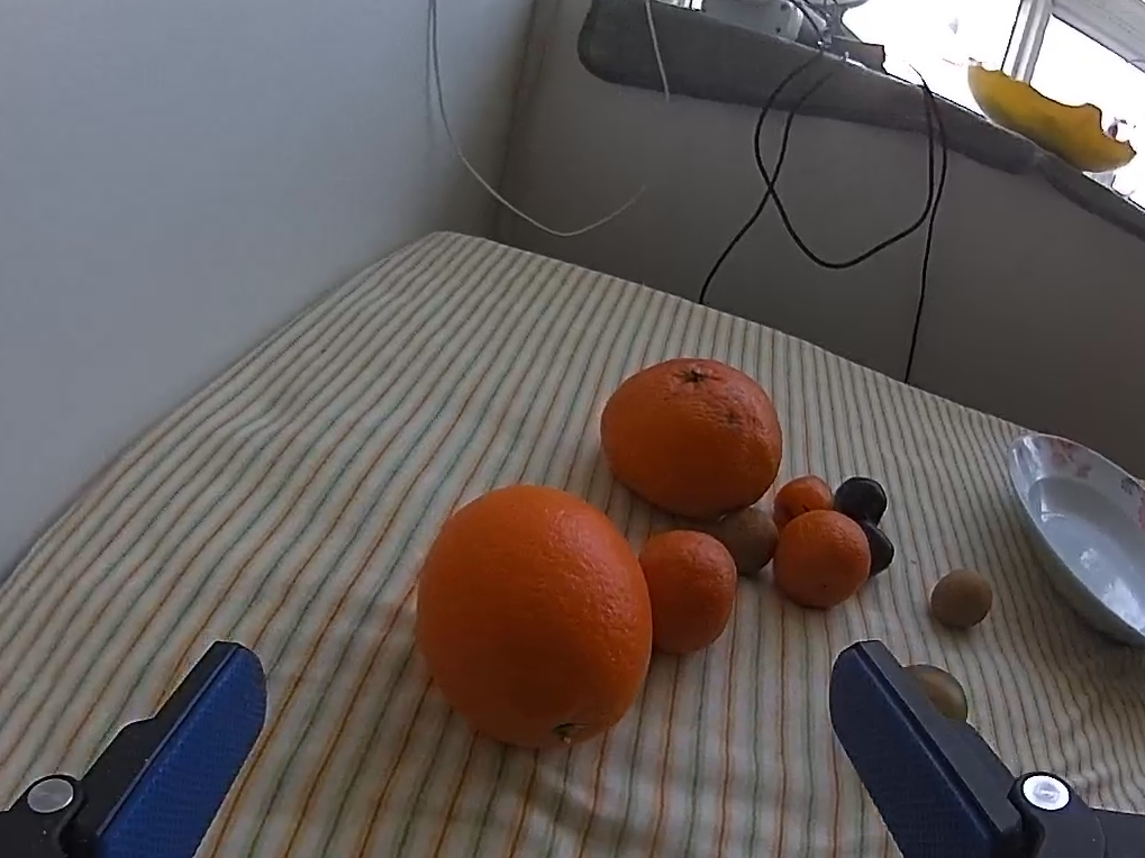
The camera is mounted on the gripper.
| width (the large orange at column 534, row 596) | 60 mm. |
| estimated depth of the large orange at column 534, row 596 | 160 mm. |
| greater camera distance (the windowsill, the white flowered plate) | The windowsill. |
